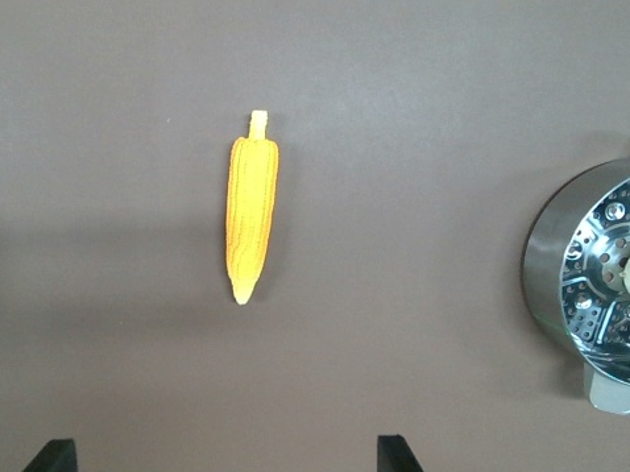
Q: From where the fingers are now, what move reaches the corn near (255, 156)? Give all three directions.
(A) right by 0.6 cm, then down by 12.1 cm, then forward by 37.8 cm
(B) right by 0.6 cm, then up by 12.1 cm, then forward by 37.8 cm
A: (B)
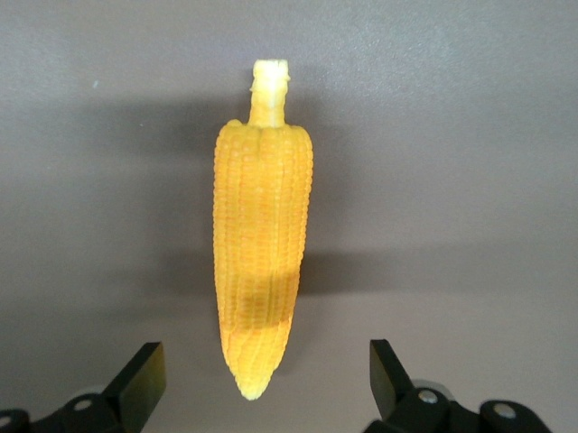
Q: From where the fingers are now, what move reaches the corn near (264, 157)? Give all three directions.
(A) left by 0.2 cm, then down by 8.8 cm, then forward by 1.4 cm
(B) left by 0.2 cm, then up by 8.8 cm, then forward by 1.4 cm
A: (B)
